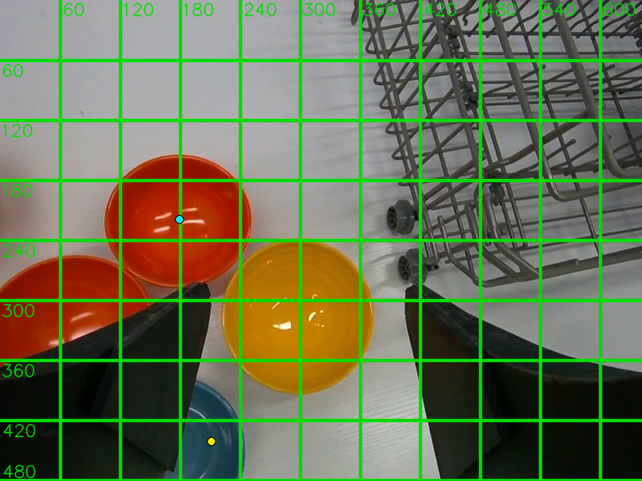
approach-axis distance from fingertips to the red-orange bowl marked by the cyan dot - 0.15 m
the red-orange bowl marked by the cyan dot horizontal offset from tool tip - left 0.12 m
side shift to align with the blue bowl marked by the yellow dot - left 0.08 m
